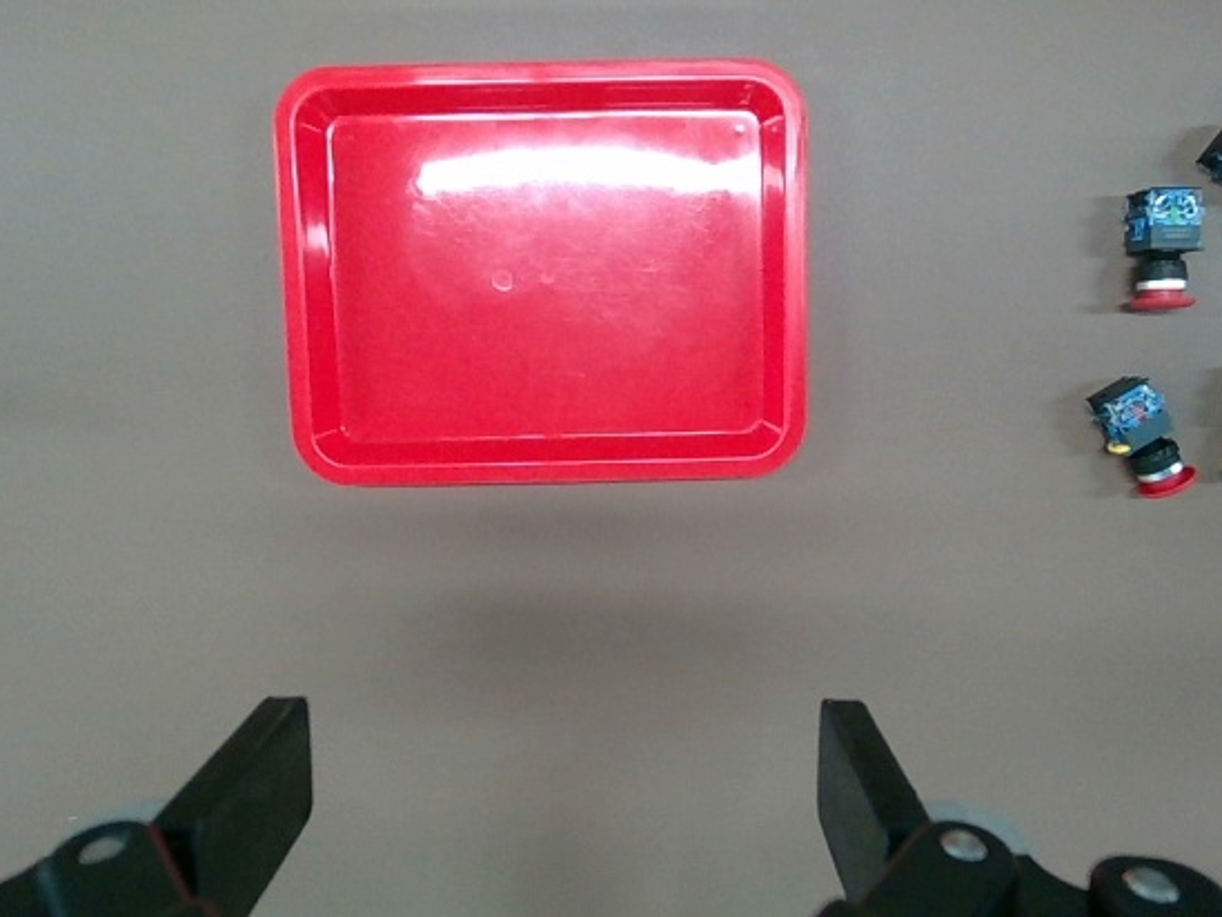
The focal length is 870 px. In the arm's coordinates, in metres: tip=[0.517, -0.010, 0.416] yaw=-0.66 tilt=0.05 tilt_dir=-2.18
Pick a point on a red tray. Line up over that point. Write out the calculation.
Red tray: at (544, 274)
Going straight down, the gripper lands at: (605, 398)
Offset right in the image: about -0.040 m
Offset up in the image: about 0.086 m
Image right, in the arm's axes = (cos(yaw), sin(yaw)) = (cos(-0.66), sin(-0.66)) = (0.790, -0.613)
Image up, in the arm's axes = (-sin(yaw), cos(yaw)) = (0.613, 0.790)
Move = offset right * image right + offset up * image up = -0.040 * (0.790, -0.613) + 0.086 * (0.613, 0.790) = (0.021, 0.092) m
Goal = tip + move = (0.517, -0.010) + (0.021, 0.092) = (0.538, 0.082) m
Length of the move = sqrt(0.021^2 + 0.092^2) = 0.094 m
Already lined up (within 0.02 m)? 0.094 >= 0.02, so no
